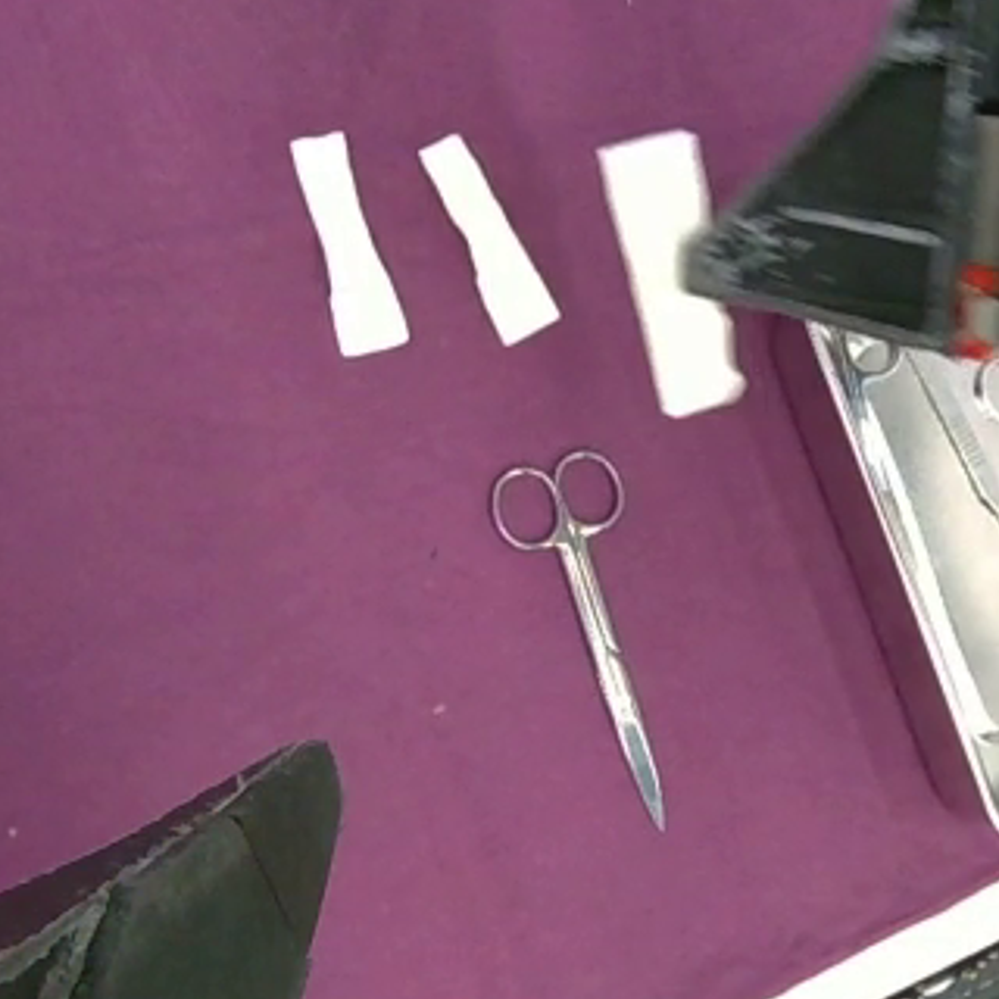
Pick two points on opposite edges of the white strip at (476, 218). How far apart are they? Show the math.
Real size ≈ 7.2 cm
Edge pixels: (438, 142), (533, 331)
Size in pixels = √((533 - 438)² + (331 - 142)²) = 212 px
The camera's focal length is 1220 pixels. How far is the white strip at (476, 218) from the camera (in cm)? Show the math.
Depth = focal length · real size / size in pixels = 1220 · 7.2 / 212 = 41.4 cm
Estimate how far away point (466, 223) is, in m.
0.426
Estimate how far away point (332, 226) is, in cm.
41.0
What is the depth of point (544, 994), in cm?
42.7
